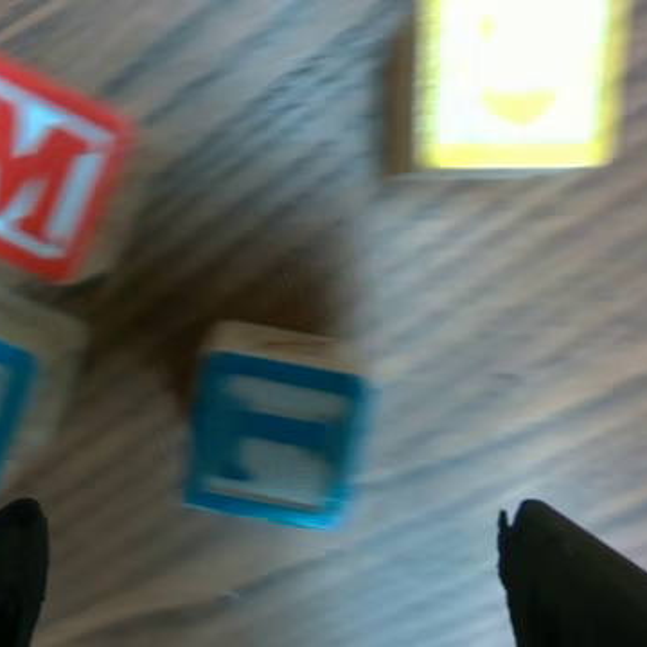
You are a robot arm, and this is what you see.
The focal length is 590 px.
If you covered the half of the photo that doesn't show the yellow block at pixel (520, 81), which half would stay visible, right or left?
Right.
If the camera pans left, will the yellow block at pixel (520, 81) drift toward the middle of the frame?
No.
